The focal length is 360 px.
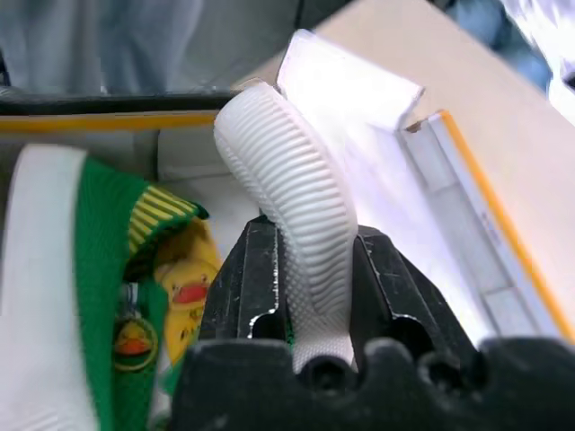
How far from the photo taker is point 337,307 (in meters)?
0.078

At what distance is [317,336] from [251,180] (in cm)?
3.9

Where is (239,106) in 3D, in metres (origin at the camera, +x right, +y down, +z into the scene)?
(-0.010, -0.026, 0.084)

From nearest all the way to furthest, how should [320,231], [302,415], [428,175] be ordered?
[302,415] → [320,231] → [428,175]

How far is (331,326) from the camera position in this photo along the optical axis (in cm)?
8.0

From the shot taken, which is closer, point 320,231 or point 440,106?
point 320,231

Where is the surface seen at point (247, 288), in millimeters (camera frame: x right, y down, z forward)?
(-6, 13, 63)

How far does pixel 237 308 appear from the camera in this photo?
61 mm

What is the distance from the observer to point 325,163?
7.6 centimetres

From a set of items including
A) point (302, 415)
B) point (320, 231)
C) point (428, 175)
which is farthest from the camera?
point (428, 175)

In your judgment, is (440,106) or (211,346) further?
(440,106)

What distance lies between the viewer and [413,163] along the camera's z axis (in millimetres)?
264

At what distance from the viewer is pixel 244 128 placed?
0.080 metres

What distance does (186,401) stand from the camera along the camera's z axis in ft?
0.168

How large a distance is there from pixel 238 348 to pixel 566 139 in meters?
0.450

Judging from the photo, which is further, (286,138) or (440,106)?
(440,106)

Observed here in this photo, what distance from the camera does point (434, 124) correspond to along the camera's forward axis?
0.257 meters

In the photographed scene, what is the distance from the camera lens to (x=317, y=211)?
0.239 ft

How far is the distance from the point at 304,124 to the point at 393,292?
0.132ft

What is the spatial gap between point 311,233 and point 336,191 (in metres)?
0.010

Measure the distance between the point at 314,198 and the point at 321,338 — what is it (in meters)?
0.033

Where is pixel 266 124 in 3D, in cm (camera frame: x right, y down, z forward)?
(-0.4, -2.0, 7.8)

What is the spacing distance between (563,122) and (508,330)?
0.316 metres
